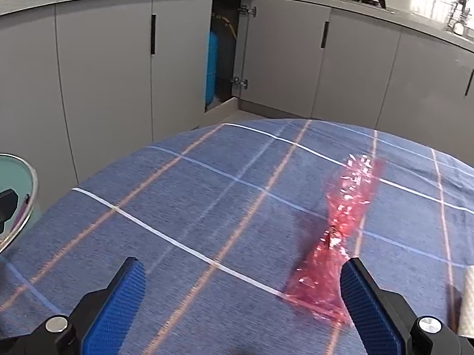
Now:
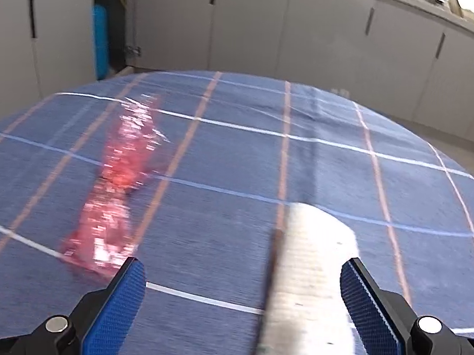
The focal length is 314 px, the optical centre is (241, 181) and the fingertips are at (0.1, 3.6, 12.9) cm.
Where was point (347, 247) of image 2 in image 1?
out of view
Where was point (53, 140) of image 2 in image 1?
[242, 173]
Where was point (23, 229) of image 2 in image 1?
[229, 262]
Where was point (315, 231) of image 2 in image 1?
out of view
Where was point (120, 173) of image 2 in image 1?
[345, 225]
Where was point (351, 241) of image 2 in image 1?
out of view
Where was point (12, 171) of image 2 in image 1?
[203, 198]
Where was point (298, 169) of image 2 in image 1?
[455, 234]
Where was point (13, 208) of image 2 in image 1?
[214, 239]
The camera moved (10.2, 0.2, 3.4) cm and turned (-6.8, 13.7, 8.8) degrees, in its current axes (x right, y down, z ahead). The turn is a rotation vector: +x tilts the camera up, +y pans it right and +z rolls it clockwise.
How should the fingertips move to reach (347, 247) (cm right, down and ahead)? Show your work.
Same point in image 1: out of view, so can't triangulate
Depth by eye ≈ 18.0 cm
Right of the camera ≈ 6.4 cm
Down from the camera ≈ 4.0 cm
Offset = (right, down, depth) - fingertips = (6.4, 4.0, 18.0) - (0.1, 3.6, 12.9) = (6.3, 0.4, 5.1) cm
Is that point where the fingertips would close? no
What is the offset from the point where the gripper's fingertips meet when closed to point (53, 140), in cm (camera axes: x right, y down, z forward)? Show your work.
Same point in image 1: (242, 173)
Lens distortion: too large to triangulate
Depth by eye ≈ 25.4 cm
Right of the camera ≈ -17.6 cm
Down from the camera ≈ -3.9 cm
Offset = (right, down, depth) - fingertips = (-17.6, -3.9, 25.4) - (0.1, 3.6, 12.9) = (-17.7, -7.5, 12.5) cm
Is that point where the fingertips would close? no
